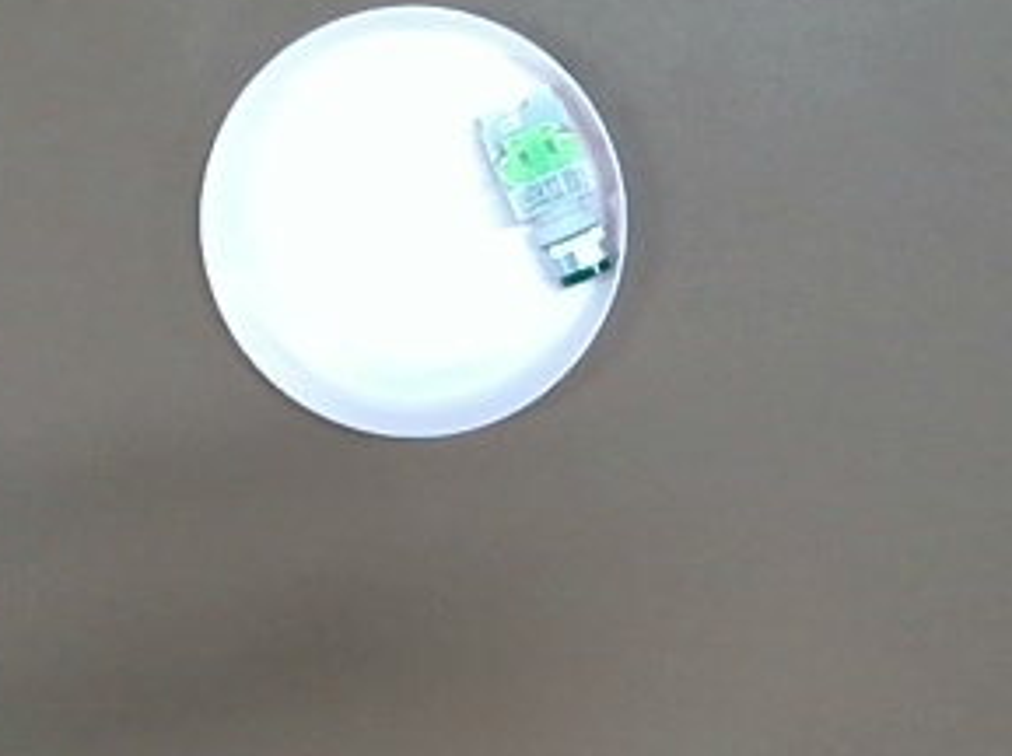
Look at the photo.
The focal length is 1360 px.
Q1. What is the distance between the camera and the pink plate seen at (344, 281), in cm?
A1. It's about 60 cm away.

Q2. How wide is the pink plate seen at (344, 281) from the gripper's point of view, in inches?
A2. Close to 7 in.

